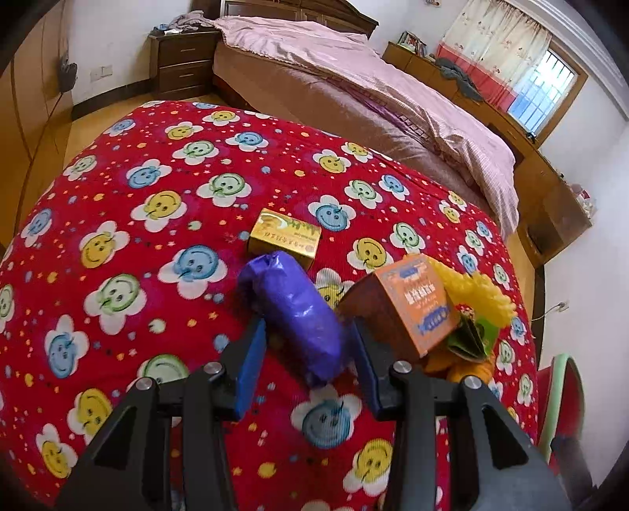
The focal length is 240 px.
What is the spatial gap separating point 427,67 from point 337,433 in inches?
138.00

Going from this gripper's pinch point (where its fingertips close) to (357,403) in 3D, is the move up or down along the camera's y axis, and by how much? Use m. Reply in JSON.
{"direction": "down", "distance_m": 0.046}

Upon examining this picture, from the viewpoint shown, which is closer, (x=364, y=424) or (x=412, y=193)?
(x=364, y=424)

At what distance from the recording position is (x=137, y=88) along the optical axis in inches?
42.96

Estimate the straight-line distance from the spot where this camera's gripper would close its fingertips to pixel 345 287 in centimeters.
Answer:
3.9

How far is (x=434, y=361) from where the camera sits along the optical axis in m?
0.130

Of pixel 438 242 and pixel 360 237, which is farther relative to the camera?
pixel 438 242

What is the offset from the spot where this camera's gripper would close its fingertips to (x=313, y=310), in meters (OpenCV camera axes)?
(0.001, -0.010, -0.012)

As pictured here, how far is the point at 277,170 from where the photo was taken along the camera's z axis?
20.1 cm

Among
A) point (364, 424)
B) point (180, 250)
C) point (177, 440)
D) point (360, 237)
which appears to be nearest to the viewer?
point (177, 440)

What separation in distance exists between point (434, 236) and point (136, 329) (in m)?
0.259

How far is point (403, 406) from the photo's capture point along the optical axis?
6.1 centimetres

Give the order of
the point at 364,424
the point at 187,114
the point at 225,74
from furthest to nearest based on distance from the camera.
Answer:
1. the point at 225,74
2. the point at 187,114
3. the point at 364,424

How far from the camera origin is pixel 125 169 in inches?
6.03

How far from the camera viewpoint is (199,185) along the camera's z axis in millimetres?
168

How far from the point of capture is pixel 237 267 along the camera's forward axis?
0.467ft

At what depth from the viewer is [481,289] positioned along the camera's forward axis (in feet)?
0.344

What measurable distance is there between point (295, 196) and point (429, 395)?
16.7cm

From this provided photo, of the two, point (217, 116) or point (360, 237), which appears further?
point (217, 116)

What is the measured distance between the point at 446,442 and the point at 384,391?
0.384 feet

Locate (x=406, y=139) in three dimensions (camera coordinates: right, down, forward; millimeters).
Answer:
(311, -395, 678)

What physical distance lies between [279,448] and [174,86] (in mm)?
1810

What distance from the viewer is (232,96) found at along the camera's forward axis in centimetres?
118.2

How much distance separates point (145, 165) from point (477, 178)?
0.780 m

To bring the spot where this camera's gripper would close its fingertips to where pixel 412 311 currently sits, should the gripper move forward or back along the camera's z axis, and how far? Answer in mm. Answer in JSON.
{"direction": "back", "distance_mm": 24}

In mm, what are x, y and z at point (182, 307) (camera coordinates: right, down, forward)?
(-71, 26, 118)

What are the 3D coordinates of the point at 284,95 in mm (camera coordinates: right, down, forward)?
(-119, -732, 895)
